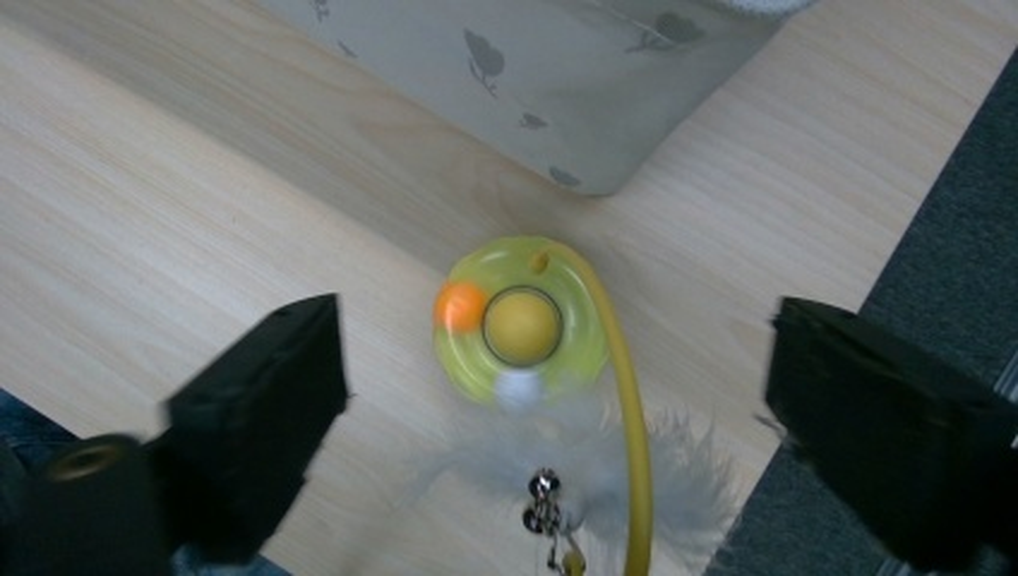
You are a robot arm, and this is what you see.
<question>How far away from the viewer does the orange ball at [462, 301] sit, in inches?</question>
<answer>around 9.6 in</answer>
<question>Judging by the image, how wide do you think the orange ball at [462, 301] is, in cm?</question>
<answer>around 2.4 cm</answer>
